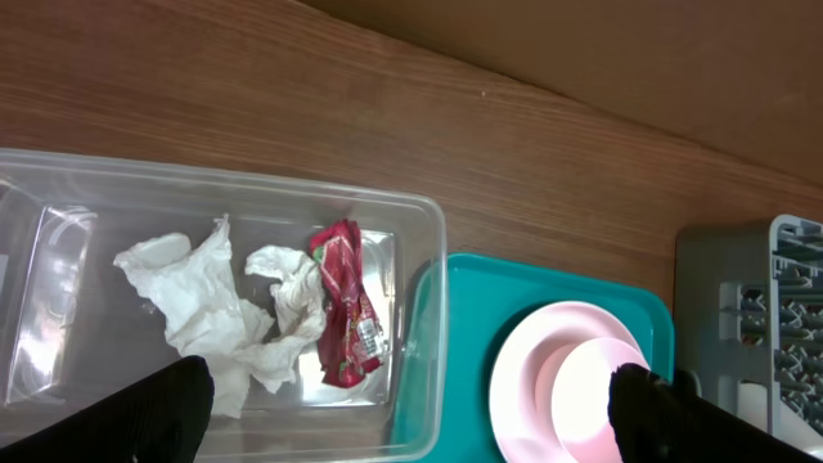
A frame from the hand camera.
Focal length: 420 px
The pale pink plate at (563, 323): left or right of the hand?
right
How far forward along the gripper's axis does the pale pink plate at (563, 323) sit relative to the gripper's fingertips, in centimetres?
about 27.2 cm
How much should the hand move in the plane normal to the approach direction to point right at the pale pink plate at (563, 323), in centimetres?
15.5 cm to the right; 20.0 cm down
